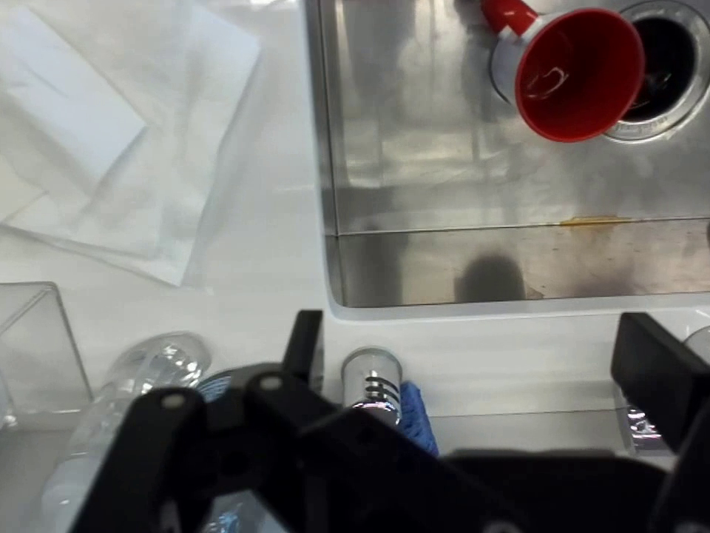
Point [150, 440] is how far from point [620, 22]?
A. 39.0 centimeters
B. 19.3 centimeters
A
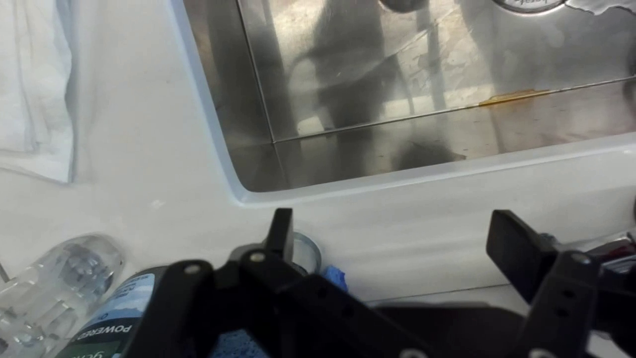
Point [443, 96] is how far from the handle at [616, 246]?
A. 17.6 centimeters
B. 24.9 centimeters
B
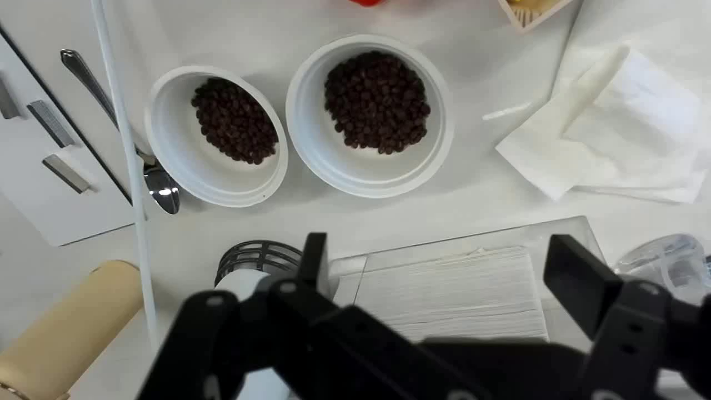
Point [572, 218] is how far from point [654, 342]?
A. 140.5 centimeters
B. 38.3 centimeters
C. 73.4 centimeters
B
